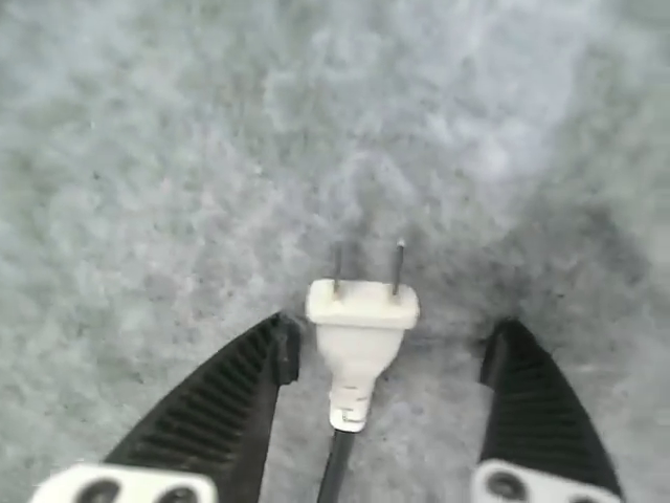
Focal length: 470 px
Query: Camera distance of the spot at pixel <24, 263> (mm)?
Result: About 111 mm.
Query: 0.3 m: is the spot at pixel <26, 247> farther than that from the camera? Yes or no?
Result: No.
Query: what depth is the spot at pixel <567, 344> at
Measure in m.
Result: About 0.119 m.
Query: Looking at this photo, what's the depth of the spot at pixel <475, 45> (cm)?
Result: About 8.9 cm.
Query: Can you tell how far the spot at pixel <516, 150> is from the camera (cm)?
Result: About 9.8 cm.
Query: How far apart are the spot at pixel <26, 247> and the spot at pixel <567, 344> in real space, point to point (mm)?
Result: About 132 mm.
